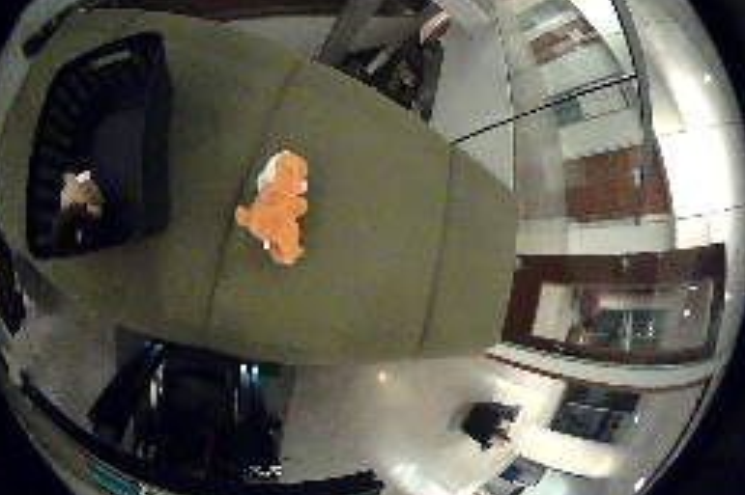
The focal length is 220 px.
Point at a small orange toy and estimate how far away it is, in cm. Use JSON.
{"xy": [273, 215], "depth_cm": 35.4}
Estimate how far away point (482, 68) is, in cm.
292.6
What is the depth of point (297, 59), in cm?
47.6
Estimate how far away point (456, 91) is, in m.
3.42
